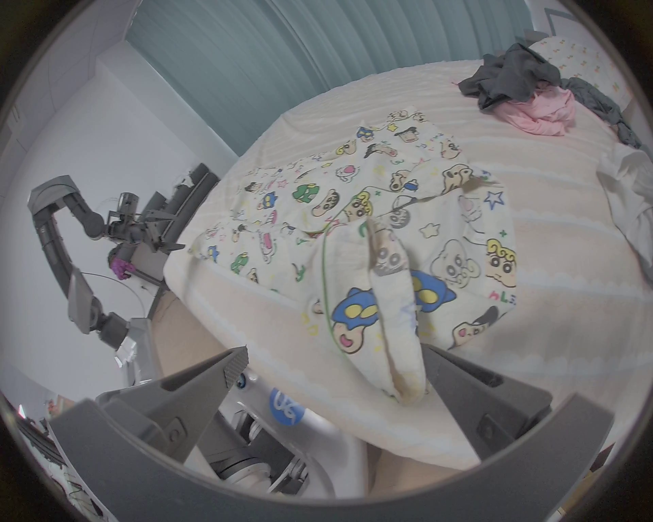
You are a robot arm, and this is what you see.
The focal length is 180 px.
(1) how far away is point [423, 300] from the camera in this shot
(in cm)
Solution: Around 12.4 centimeters.
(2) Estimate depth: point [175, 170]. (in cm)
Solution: Around 158.9 centimeters.
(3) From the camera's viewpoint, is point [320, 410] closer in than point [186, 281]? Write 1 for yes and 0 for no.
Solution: 1
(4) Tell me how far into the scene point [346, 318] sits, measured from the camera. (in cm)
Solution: Around 13.0 centimeters.
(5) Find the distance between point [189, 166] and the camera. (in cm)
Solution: Around 169.8 centimeters.
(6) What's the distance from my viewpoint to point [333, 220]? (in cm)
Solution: Around 22.7 centimeters.
